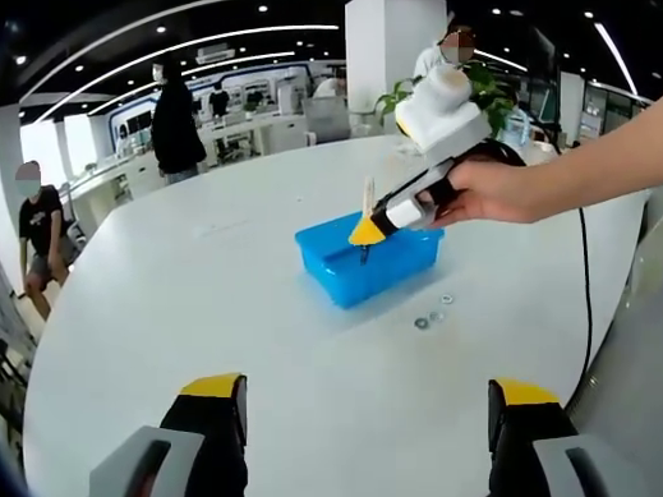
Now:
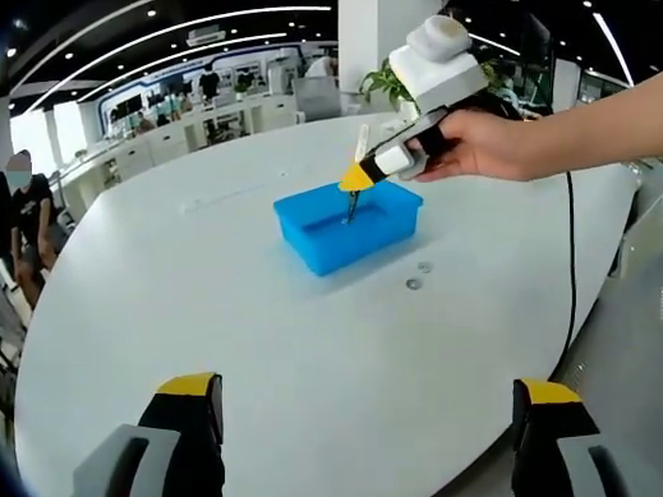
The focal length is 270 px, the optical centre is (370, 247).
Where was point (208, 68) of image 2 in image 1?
[218, 86]
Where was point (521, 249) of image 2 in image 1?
[537, 276]
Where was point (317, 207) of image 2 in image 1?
[337, 237]
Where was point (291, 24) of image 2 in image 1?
[299, 43]
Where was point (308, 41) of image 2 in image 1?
[316, 60]
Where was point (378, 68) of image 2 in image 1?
[388, 90]
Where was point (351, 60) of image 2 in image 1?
[360, 80]
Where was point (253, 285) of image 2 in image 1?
[276, 317]
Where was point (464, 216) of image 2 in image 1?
[481, 244]
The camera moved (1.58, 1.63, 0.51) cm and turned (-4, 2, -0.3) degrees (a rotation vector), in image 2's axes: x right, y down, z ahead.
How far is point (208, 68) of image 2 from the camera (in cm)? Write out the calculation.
Match in image 1: (218, 86)
Lens distortion: too large to triangulate
Depth by eye ~ 352.3 cm
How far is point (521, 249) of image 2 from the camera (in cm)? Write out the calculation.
Match in image 1: (537, 276)
Lens distortion: too large to triangulate
Depth by eye ~ 35.1 cm
